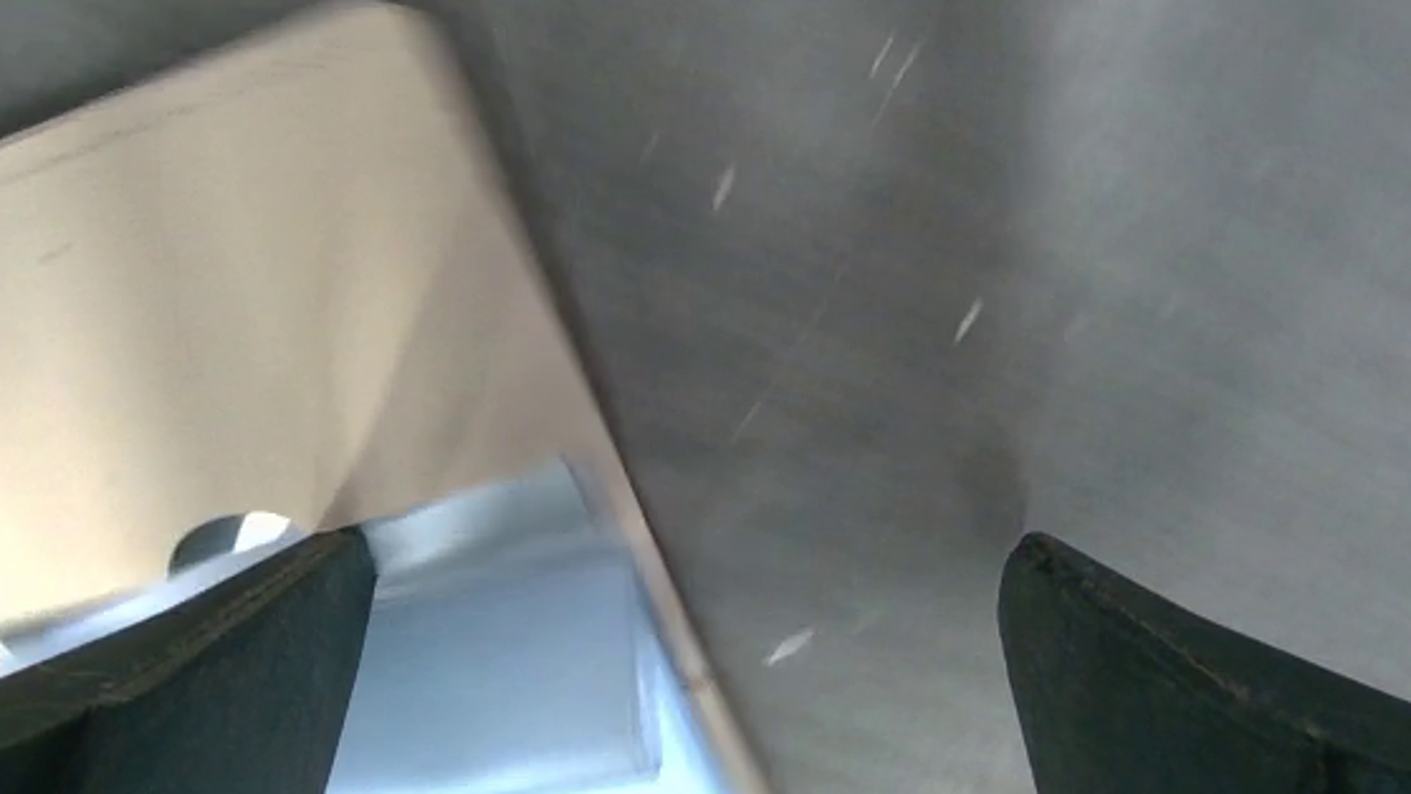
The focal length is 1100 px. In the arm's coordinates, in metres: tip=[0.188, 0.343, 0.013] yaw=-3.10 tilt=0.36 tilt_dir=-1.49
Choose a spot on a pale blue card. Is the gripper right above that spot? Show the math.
Pale blue card: at (486, 678)
Spot straight below the gripper: (675, 544)
Error right in the picture ≈ -0.026 m
Error up in the picture ≈ -0.017 m
Picture right, in the arm's axes = (cos(yaw), sin(yaw)) = (cos(-3.10), sin(-3.10)) = (-0.999, -0.042)
Picture up, in the arm's axes = (-sin(yaw), cos(yaw)) = (0.042, -0.999)
Move = error right × picture right + error up × picture up = -0.026 × (-0.999, -0.042) + (-0.017) × (0.042, -0.999) = (0.025, 0.018) m
Target = tip + move = (0.188, 0.343) + (0.025, 0.018) = (0.213, 0.361) m
Distance to move = √(0.025² + 0.018²) = 0.031 m
Lined up (within 0.02 m)? 0.031 ≥ 0.02, so no
